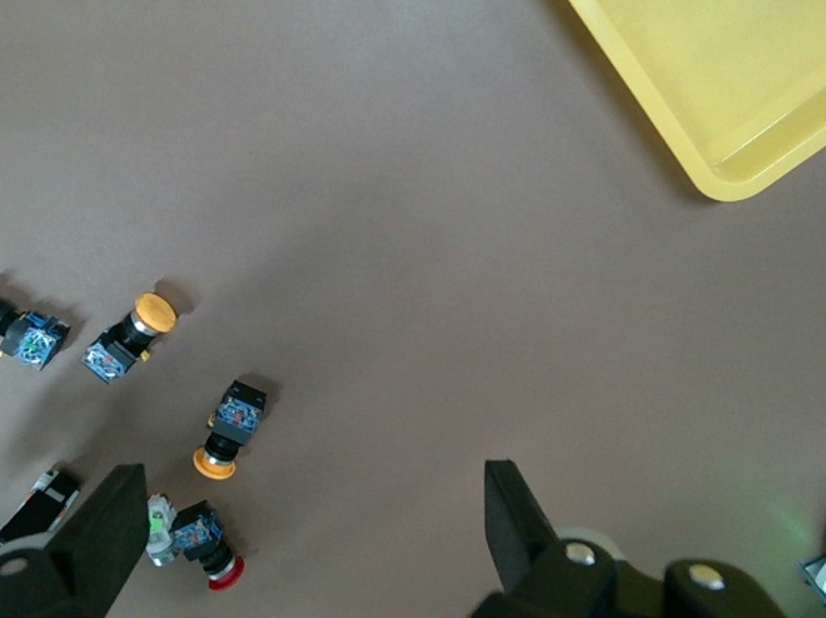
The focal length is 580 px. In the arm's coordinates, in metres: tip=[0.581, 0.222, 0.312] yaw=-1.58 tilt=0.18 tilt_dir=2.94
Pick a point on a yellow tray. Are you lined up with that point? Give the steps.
Yellow tray: at (708, 31)
Where the gripper would land: (351, 223)
Offset right in the image ~ 0.266 m
Offset up in the image ~ 0.145 m
Image right, in the arm's axes = (cos(yaw), sin(yaw)) = (cos(-1.58), sin(-1.58)) = (-0.009, -1.000)
Image up, in the arm's axes = (-sin(yaw), cos(yaw)) = (1.000, -0.009)
Move = offset right * image right + offset up * image up = 0.266 * (-0.009, -1.000) + 0.145 * (1.000, -0.009) = (0.143, -0.267) m
Target = tip + move = (0.581, 0.222) + (0.143, -0.267) = (0.724, -0.045) m
Distance to move = sqrt(0.143**2 + (-0.267)**2) = 0.303 m
Lined up (within 0.02 m)? 0.303 >= 0.02, so no
